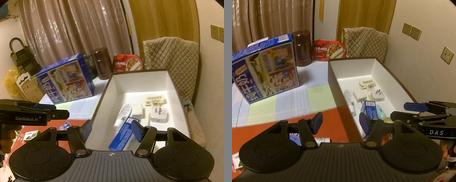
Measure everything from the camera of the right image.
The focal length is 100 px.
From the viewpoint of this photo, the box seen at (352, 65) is 477 mm away.
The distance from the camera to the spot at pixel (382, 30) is 740 mm.
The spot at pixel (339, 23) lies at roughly 584 mm from the camera.
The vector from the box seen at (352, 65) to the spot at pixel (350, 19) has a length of 373 mm.
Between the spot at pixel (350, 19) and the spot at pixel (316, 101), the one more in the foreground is the spot at pixel (316, 101).
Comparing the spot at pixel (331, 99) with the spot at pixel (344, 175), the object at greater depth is the spot at pixel (331, 99).
